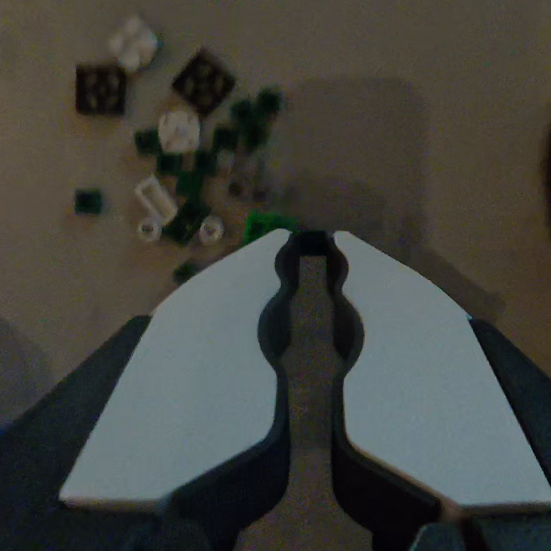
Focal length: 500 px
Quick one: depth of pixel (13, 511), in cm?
6.5cm
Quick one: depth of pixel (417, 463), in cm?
6.7cm
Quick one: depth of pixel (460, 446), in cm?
6.9cm
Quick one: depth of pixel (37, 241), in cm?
18.2cm
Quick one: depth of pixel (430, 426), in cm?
7.2cm
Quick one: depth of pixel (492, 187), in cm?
16.3cm
